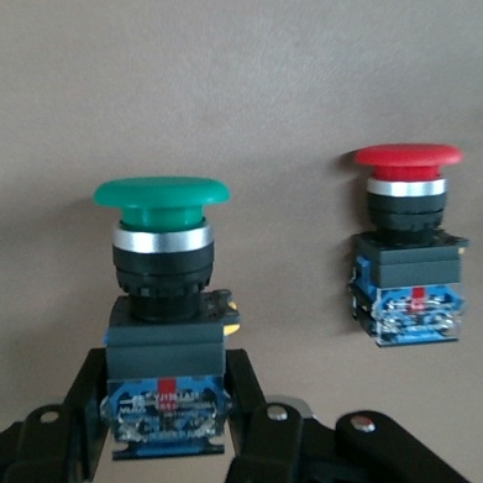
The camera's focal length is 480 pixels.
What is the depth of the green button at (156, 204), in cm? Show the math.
Actual size ≈ 3.0 cm
Edges: (99, 204), (208, 204)
Apparent size = 208 - 99 = 109 px
Distance = focal length * actual size / apparent size = 480 * 3.0 / 109 = 13.2 cm
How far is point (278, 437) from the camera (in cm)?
10.6
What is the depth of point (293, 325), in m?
0.208
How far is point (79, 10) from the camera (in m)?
0.189
